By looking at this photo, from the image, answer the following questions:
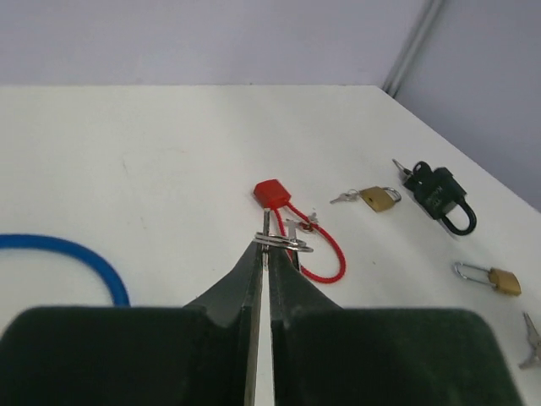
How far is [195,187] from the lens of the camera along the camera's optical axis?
1.245 feet

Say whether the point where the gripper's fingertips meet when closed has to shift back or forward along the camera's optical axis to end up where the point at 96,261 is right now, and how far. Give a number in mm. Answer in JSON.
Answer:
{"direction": "forward", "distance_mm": 128}

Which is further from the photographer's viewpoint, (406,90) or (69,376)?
(406,90)

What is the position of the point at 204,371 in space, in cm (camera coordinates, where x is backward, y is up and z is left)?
(-4.1, -2.1, 0.9)

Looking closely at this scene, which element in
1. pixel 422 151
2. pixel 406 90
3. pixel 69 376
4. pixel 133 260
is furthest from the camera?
pixel 406 90

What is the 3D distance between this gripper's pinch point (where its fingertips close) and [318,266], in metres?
0.201

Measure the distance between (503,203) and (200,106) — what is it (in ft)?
1.649

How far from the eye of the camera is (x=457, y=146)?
26.44 inches

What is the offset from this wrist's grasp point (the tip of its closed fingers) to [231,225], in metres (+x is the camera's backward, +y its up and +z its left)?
(-0.202, 0.000, 0.041)

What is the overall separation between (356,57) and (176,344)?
2.400ft

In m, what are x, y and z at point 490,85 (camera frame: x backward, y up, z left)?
(-0.602, 0.226, -0.404)

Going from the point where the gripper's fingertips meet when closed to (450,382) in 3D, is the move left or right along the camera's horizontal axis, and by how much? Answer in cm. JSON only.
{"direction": "right", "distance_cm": 2.0}

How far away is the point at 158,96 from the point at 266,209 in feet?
0.934

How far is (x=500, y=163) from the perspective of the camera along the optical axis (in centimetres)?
60.9

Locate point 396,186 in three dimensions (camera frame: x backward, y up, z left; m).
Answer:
(-0.479, 0.031, -0.180)

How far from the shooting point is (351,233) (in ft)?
1.263

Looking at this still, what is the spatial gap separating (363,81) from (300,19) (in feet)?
0.770

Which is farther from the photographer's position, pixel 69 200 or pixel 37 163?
pixel 37 163

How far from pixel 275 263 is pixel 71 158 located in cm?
34.7

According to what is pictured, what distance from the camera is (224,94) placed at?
55.5 centimetres

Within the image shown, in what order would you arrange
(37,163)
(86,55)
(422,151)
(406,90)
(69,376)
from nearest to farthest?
1. (69,376)
2. (37,163)
3. (86,55)
4. (422,151)
5. (406,90)

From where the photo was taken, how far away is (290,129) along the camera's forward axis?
52.2 centimetres

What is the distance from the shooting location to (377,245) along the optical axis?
1.250 feet

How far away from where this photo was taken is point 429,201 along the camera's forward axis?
441mm

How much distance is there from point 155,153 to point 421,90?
0.598m

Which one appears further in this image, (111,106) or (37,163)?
(111,106)

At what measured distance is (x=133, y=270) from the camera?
0.942ft
